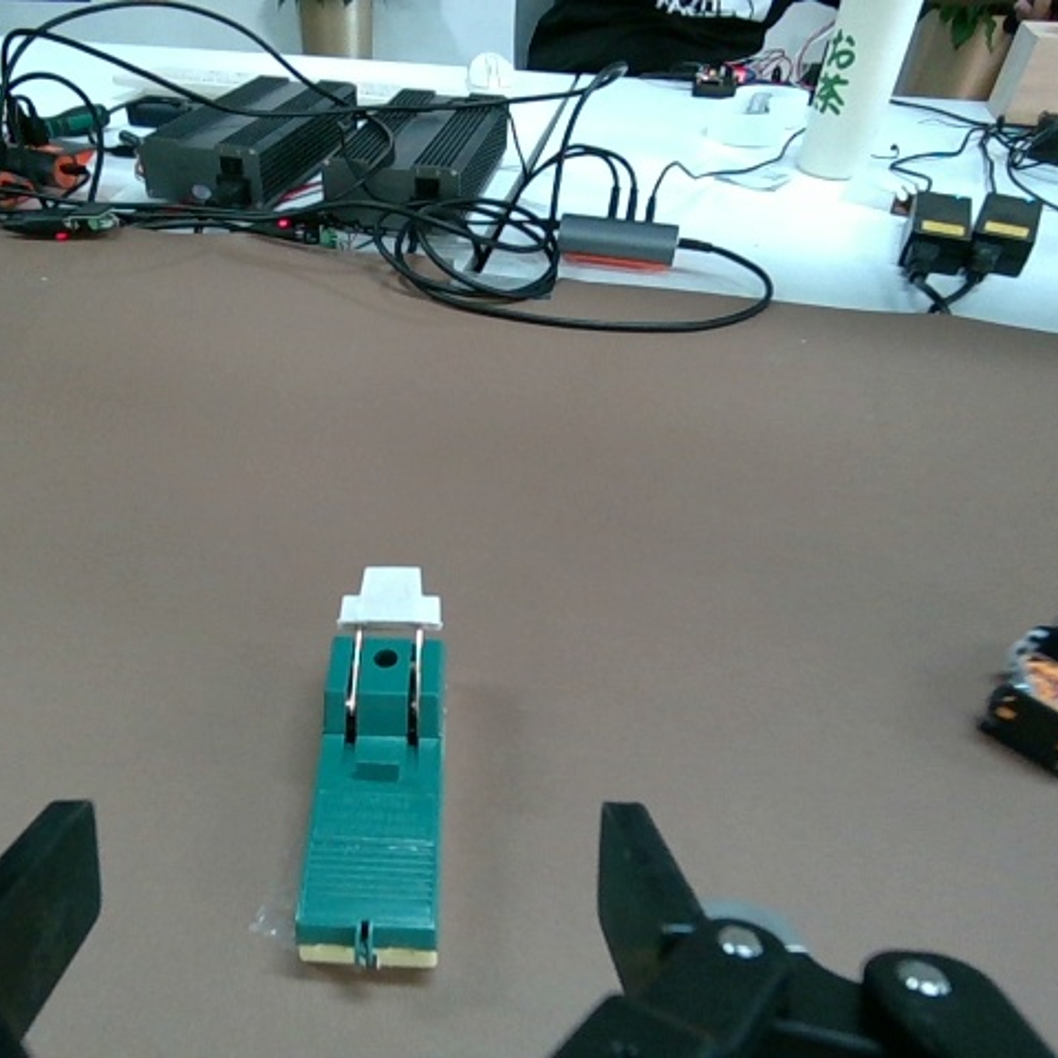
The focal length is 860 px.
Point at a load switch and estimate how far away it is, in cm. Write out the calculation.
Position in the image: (378, 794)
Edges: (365, 969), (378, 568)
Size in the image = √((378 − 365)² + (969 − 568)²) = 401 px
True size ≈ 14.2 cm
Depth = focal length × true size / size in the image = 860 × 14.2 / 401 = 30.5 cm
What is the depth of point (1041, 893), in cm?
29.4
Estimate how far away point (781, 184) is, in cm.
85.9
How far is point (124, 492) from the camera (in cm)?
46.4
